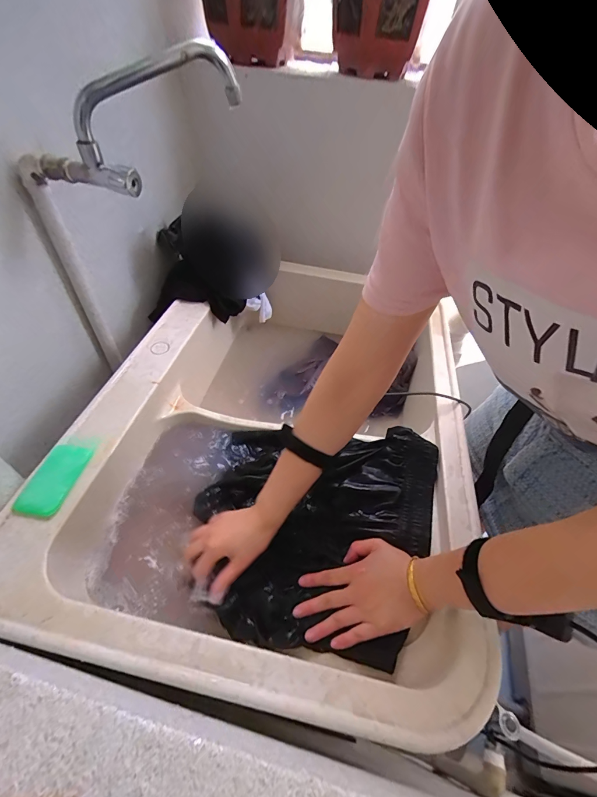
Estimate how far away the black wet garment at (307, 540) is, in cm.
47.6
